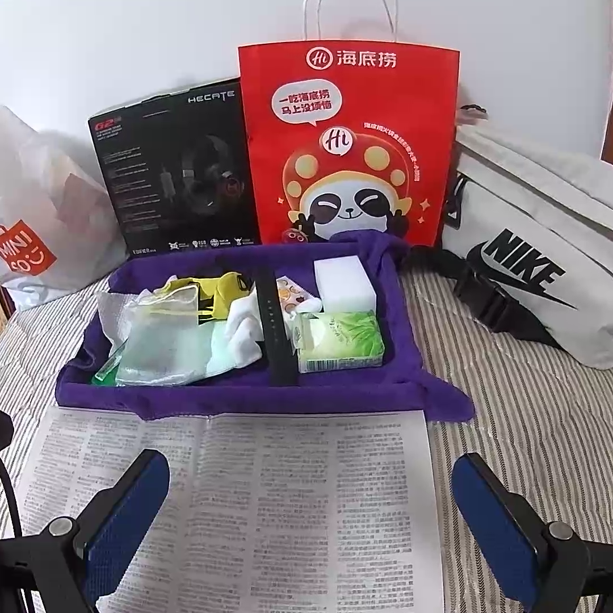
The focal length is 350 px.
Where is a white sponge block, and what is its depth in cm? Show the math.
Position in the image: (344, 282)
Opposite edges: (318, 290), (371, 283)
Size in the image = sqrt((371 - 318)**2 + (290 - 283)**2) = 53 px
Physical size ~ 5.4 cm
Depth = focal length * physical size / size in the image = 350 * 5.4 / 53 = 35.7 cm
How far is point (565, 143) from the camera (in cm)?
35.6
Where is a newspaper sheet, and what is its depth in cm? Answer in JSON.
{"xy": [281, 538], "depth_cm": 21.9}
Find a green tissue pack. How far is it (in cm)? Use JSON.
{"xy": [341, 341], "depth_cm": 29.7}
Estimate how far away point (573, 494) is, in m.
0.22
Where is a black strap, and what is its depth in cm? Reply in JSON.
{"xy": [276, 333], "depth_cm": 31.7}
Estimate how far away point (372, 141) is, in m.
0.32
